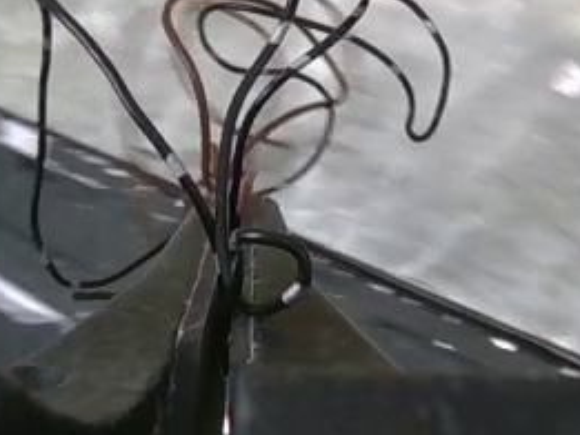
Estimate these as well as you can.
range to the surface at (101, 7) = 349 mm
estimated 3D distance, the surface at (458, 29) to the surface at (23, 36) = 199 mm
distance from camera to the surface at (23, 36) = 372 mm
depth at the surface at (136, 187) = 330 mm
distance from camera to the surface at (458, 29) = 269 mm
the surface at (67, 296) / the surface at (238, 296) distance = 254 mm
